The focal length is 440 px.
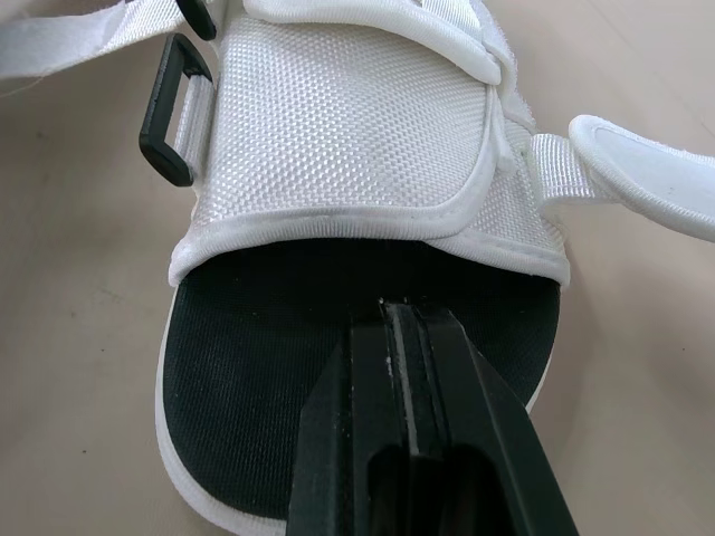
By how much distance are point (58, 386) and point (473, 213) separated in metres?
0.118

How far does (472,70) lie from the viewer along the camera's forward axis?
0.111 metres

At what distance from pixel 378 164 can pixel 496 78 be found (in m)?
0.050

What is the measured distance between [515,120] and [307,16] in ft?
0.212

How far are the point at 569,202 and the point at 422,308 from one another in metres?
0.058

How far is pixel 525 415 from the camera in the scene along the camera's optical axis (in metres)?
0.063

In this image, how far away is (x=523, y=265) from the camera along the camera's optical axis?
0.105m

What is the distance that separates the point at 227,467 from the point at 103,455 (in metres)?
0.044

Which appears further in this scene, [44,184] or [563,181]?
[44,184]

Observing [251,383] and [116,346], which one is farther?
[116,346]

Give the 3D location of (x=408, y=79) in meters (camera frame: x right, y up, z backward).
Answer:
(0.012, 0.046, -0.105)

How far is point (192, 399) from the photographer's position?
8.8 centimetres

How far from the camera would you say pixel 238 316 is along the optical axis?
9.7cm

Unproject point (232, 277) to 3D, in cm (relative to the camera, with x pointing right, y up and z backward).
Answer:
(-2.9, -0.2, -10.0)

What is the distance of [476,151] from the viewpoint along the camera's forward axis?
0.349 ft

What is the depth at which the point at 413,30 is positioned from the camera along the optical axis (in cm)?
10.1

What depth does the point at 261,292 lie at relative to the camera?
100mm

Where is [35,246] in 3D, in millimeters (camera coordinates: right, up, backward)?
(-110, 8, -147)

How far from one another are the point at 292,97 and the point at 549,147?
0.225 ft

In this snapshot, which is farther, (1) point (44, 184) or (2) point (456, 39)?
(1) point (44, 184)

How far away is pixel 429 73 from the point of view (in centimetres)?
10.8
